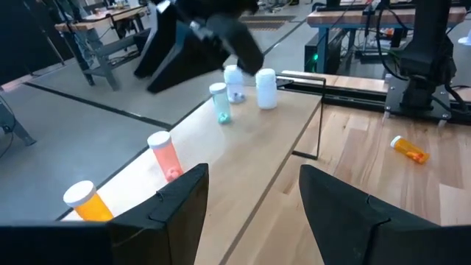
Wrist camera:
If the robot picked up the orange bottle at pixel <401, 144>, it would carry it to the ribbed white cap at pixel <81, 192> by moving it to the left in the frame.
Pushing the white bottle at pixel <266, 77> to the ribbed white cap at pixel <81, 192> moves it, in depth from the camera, closer
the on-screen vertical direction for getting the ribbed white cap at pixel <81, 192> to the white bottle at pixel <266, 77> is up
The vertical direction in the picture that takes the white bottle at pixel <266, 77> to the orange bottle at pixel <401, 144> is down.
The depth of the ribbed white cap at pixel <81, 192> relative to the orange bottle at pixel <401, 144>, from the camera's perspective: closer.
